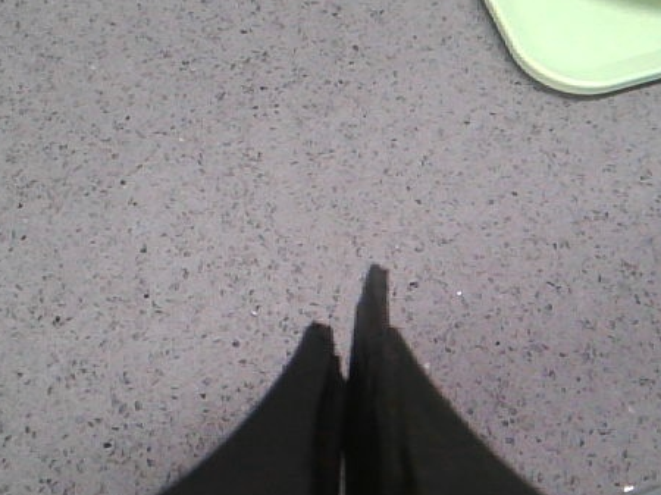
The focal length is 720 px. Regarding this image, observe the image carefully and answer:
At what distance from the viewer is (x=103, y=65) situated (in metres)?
0.338

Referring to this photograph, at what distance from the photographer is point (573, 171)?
31.5 cm

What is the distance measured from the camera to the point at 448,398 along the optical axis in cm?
27.2

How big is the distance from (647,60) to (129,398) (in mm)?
276

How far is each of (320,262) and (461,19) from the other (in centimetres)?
14.9

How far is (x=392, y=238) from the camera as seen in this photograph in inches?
11.85

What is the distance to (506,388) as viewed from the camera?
274 mm

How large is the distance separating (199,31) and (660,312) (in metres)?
0.243

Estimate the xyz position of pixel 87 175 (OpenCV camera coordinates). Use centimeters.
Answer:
(-10.4, -3.1, 31.3)

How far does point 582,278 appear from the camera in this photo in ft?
0.961

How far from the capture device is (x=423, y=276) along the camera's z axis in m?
0.294

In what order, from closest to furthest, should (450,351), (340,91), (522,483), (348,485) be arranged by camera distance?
(522,483), (348,485), (450,351), (340,91)

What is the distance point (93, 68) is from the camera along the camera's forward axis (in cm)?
33.7

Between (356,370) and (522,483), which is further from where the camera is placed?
(356,370)

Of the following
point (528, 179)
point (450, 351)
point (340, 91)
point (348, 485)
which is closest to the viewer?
point (348, 485)

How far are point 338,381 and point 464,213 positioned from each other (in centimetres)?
20.4

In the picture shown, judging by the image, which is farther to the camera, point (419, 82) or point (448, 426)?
point (419, 82)

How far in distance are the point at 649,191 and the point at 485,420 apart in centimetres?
12.8

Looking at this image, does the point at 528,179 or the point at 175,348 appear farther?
the point at 528,179

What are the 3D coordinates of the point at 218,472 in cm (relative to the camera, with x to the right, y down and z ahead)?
(-1.1, 2.2, 7.3)

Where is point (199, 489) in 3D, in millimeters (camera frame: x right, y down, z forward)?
(-12, 23, 70)

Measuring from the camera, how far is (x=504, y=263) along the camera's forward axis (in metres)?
0.296

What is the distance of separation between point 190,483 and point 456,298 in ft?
0.747
